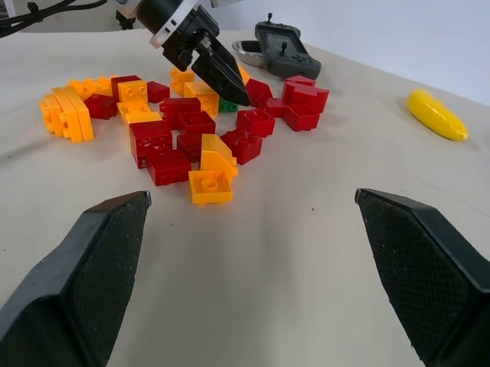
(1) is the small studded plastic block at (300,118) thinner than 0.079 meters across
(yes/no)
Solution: yes
